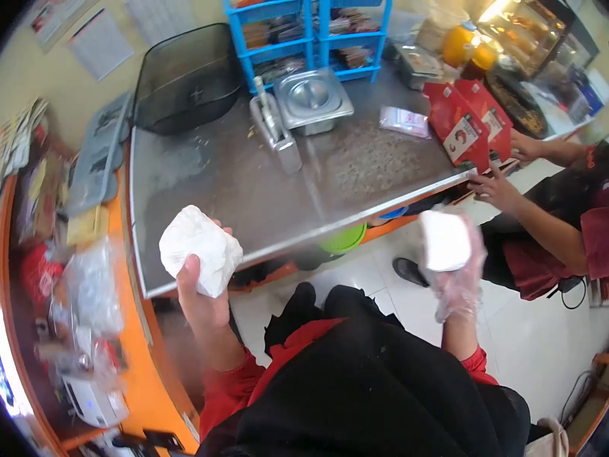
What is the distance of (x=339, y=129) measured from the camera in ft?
1.968

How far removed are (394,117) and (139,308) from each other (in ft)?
2.975

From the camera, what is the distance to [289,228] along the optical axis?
0.542 metres

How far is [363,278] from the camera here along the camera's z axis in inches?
49.17

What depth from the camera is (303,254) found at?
114.3 cm

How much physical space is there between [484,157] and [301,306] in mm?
943

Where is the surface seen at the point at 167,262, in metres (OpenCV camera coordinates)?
(-0.130, 0.032, 0.194)

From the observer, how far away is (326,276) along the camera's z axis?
127.4 cm

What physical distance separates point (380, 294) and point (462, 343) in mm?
1022

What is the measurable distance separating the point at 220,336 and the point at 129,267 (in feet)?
1.757

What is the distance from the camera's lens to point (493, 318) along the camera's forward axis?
104.2cm

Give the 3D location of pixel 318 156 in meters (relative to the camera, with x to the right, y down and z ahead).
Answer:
(0.035, -0.182, 0.580)

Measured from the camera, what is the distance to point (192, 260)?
0.190 metres

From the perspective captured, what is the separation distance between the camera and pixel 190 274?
0.188 meters

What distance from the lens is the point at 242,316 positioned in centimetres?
121.8

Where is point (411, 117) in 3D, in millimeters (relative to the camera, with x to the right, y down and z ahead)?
(303, -320, 571)

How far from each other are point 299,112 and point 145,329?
0.718 m
